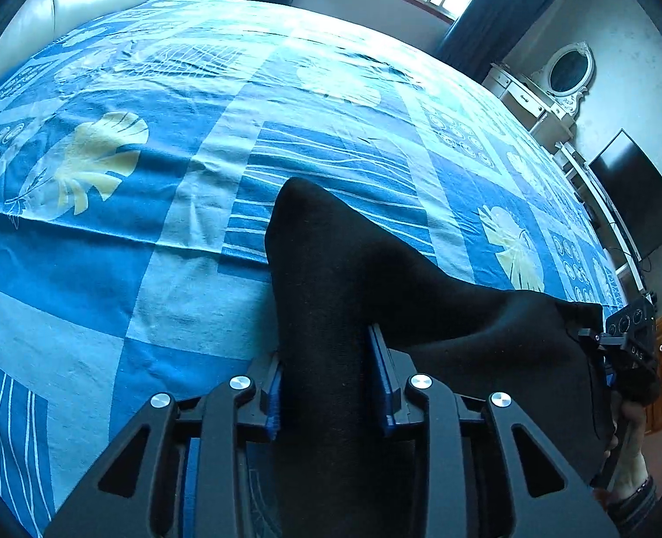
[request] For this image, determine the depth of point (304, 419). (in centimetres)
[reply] It's roughly 8.6 centimetres from the lens.
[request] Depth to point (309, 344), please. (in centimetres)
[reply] Approximately 9.9 centimetres.
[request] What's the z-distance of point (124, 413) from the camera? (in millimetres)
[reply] Looks like 79 millimetres.
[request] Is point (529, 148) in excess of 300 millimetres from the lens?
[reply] Yes.
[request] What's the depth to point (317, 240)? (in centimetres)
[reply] 11.8 centimetres from the camera.
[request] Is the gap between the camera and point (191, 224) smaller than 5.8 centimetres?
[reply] No.
